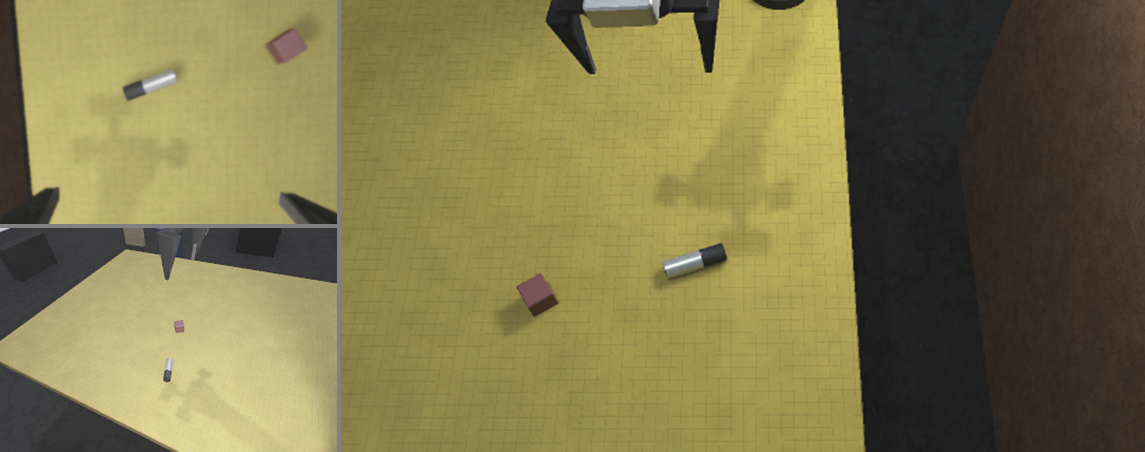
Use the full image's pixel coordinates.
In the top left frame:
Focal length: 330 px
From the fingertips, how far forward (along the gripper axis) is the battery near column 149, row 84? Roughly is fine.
30cm along the approach axis.

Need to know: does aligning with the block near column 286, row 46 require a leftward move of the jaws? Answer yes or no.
No

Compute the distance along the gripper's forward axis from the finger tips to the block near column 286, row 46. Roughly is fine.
The block near column 286, row 46: 28cm.

